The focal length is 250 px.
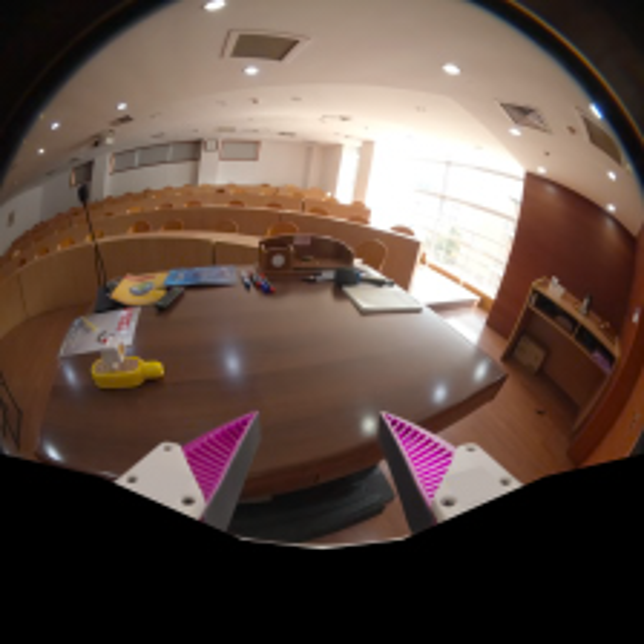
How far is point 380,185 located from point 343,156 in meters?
1.468

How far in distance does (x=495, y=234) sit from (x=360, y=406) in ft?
15.575

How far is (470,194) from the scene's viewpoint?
12.470 ft

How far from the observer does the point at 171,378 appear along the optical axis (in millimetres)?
438

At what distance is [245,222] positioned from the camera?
10.231ft

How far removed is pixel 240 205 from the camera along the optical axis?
3.662 meters

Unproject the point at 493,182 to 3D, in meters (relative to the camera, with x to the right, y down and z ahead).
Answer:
(3.143, -2.551, 3.257)

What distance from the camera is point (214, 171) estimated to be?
5.666 meters

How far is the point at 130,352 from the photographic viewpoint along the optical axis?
469 millimetres

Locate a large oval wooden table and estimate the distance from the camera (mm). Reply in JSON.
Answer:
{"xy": [288, 360], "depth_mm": 551}

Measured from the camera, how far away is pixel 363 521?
94.8 centimetres

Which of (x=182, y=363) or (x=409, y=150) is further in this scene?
(x=409, y=150)

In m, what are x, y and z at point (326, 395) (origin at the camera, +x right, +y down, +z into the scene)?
(0.007, 0.144, 0.475)

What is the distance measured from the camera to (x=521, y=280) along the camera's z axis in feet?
8.724

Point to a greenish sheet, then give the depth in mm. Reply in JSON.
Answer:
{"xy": [380, 294], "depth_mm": 949}

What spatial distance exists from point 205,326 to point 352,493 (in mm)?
1082

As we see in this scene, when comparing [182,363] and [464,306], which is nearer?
[182,363]

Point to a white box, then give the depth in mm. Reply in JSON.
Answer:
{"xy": [110, 355], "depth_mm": 344}

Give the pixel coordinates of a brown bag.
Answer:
(297,257)

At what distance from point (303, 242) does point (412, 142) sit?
4.568m

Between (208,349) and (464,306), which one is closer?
(208,349)
